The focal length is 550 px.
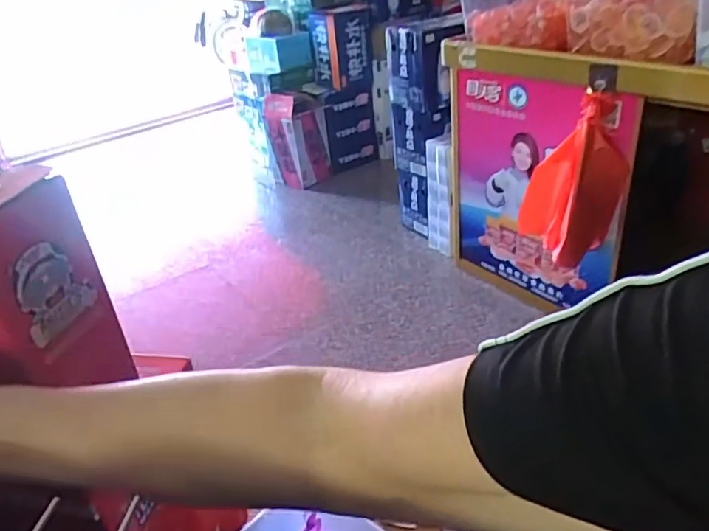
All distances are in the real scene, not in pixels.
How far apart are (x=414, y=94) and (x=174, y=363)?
1.484 meters

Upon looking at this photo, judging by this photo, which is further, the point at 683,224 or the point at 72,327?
the point at 683,224

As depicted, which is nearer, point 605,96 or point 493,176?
point 605,96

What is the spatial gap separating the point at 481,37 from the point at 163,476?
1514 millimetres

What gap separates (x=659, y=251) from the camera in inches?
72.89

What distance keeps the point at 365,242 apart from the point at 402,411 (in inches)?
82.42

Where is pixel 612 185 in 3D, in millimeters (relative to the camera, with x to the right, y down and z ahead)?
(602, -187, 1291)

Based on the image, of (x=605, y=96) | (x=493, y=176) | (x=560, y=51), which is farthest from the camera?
(x=493, y=176)

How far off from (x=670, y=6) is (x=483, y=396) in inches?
49.98

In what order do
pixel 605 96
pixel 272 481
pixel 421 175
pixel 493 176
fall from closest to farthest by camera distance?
pixel 272 481 → pixel 605 96 → pixel 493 176 → pixel 421 175

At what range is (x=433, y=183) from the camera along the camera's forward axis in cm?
201.2

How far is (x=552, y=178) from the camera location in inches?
54.68

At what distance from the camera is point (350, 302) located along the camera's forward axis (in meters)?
1.930

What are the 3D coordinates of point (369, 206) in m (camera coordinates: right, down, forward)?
(0.077, -0.298, 2.808)

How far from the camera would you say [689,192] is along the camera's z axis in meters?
1.797

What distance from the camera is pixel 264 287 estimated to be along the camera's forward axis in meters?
2.051

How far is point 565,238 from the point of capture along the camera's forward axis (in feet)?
4.474

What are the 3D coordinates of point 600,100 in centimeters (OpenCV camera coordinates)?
(56.5, -37.8, 126.9)

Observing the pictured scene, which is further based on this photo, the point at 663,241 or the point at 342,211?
the point at 342,211

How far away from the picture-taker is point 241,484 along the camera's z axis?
1.090ft

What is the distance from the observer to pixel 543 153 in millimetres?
1550

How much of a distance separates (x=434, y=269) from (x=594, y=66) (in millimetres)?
947

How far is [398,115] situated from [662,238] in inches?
39.45
